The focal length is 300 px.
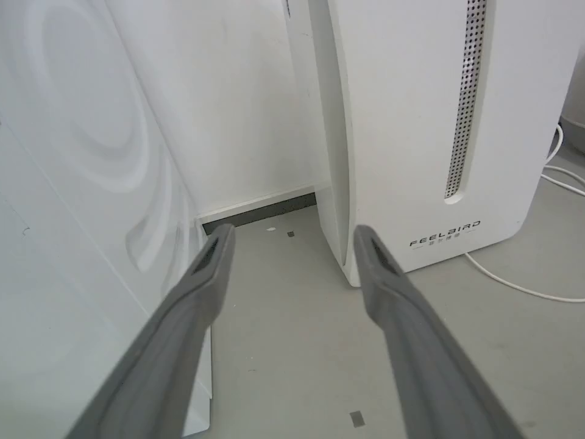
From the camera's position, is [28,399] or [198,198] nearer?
[28,399]

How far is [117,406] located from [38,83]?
32.7cm

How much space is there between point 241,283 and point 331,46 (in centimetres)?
52.1

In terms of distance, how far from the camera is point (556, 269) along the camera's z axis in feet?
1.869

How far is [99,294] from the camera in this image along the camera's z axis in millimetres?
267

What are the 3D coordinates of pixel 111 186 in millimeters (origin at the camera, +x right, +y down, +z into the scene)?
(-216, -39, 351)

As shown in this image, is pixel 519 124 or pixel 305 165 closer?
pixel 519 124

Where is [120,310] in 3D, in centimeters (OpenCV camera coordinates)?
(-17.1, 9.1, 29.4)

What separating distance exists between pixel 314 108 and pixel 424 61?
16.1 centimetres

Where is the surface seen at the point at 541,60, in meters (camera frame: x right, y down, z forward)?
(0.332, -0.213, 0.386)

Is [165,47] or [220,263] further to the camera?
[165,47]

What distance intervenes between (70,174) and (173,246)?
264 millimetres

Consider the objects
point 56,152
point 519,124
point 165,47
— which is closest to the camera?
point 56,152

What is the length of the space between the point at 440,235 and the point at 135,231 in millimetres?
512

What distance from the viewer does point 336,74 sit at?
0.383 meters

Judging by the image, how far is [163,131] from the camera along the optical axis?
2.274ft

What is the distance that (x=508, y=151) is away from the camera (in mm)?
471

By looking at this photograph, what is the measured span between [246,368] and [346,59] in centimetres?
51.1

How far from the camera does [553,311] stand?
510mm

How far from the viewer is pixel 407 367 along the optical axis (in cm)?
7.0

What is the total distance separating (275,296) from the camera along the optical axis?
65.0 cm

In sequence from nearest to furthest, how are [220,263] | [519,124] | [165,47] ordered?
[220,263] → [519,124] → [165,47]

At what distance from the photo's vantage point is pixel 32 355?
0.891ft
